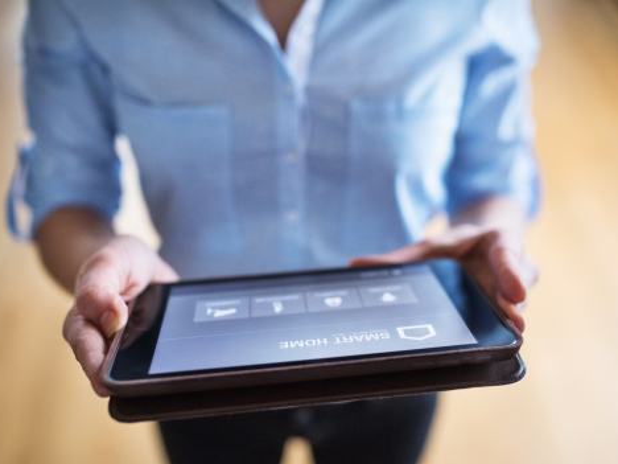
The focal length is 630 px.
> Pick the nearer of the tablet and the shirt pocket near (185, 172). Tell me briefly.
Pretty sure it's the tablet.
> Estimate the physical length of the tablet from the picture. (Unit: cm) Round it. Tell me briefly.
Somewhere around 21 cm.
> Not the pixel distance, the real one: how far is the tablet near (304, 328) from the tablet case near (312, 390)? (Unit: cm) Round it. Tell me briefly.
Approximately 4 cm.
